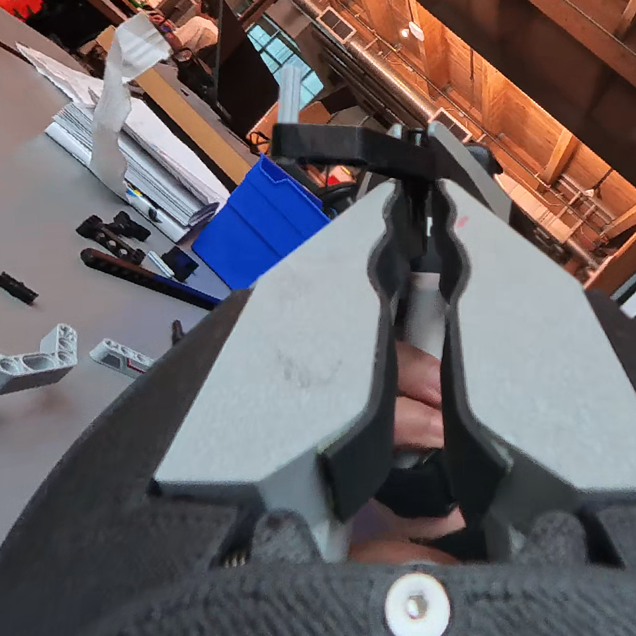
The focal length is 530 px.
### For this photo, is the blue bin at (261, 224) or pixel (256, 133) closer to the camera? Tell me briefly.
That would be the blue bin at (261, 224).

### In terms of depth, which comes first from the camera: pixel (244, 168) or pixel (284, 415)? Tell me briefly.
Pixel (284, 415) is nearer.

### Which object, pixel (260, 196) or pixel (83, 296), has more distance to the camera? Tell me briefly.
Pixel (260, 196) is deeper.

